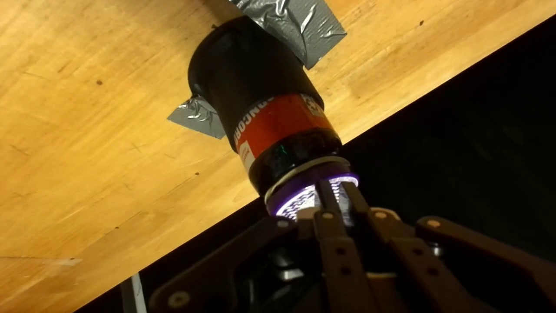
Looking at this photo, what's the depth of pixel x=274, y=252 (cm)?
Roughly 10.9 cm from the viewpoint.
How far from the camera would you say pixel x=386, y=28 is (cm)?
It's roughly 30.7 cm from the lens.
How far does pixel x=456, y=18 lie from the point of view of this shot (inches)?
Its depth is about 13.3 in.
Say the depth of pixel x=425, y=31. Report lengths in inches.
Estimated at 13.2 in.
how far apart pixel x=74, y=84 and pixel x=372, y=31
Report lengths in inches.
About 10.0 in apart.
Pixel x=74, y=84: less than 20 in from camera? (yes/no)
yes
